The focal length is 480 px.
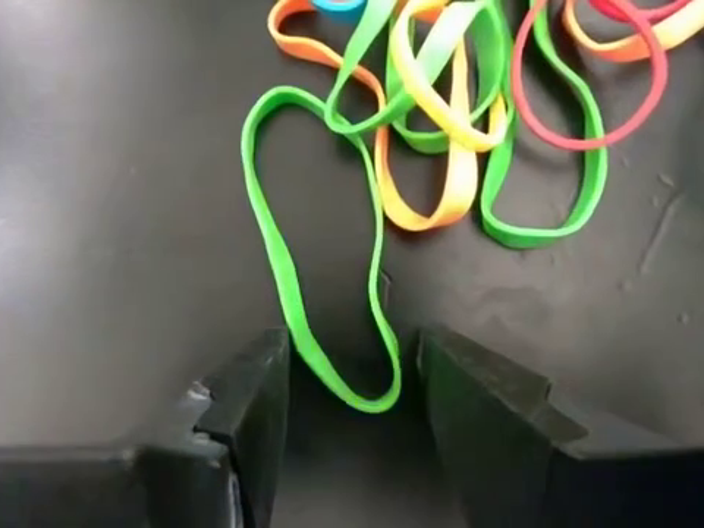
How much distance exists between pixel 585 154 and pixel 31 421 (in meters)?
0.141

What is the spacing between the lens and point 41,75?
11.6cm

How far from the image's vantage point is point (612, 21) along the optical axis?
10.9 centimetres

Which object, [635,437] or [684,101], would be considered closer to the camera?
[635,437]

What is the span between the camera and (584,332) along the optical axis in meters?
0.103

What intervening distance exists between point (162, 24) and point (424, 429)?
0.115 meters

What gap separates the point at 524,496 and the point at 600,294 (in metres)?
0.054

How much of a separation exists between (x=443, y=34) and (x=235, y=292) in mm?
69

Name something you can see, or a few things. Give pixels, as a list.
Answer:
- long green rubber band [355,396]

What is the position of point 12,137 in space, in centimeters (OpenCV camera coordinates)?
(-8.8, -3.3, 11.5)

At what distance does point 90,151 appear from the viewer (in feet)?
0.371

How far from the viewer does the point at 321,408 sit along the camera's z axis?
0.104 meters

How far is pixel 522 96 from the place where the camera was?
0.337ft

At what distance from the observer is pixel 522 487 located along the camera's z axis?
0.066 meters

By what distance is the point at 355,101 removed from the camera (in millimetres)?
111

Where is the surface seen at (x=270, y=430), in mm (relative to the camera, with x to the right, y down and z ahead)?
(-13, 26, 73)
